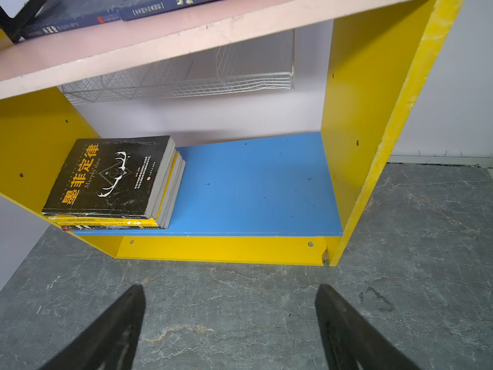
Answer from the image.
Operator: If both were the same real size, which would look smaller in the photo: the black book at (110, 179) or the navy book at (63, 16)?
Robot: The black book.
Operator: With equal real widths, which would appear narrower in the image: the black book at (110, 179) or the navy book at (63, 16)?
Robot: The black book.
